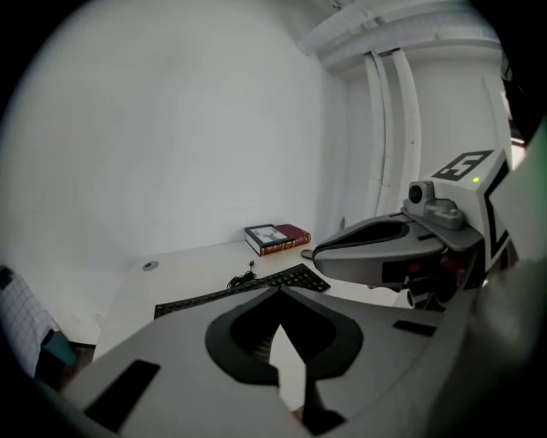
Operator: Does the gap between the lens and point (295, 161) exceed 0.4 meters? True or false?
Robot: True.
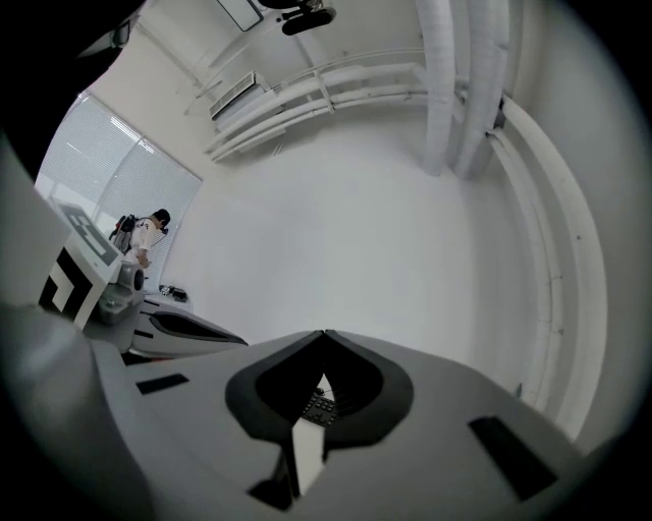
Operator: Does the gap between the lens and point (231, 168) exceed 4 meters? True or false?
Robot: False.
